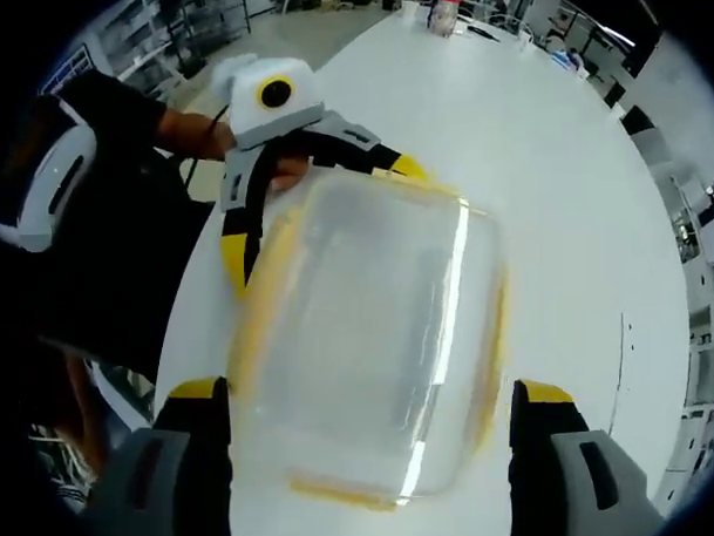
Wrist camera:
[request] Give me the depth of the point at (417, 210).
[reply] 0.241 m
[request] Depth of the point at (477, 428) from the viewer?
[reply] 0.168 m
[request] How far is the point at (297, 341) from me, looking through this camera?
[reply] 0.198 m
[request] How far off is the point at (348, 378) from whoever took this picture?
[reply] 0.187 m
[request] What's the depth to the point at (267, 385)?
[reply] 0.184 m
[request] Check: the point at (575, 232) nearer than 0.1 m to camera?
[reply] no
[request] What is the Euclidean distance between the point at (575, 232) and the point at (267, 385)?
[reply] 0.410 m
[request] Looking at this photo, what's the depth of the point at (346, 318)?
[reply] 0.205 m
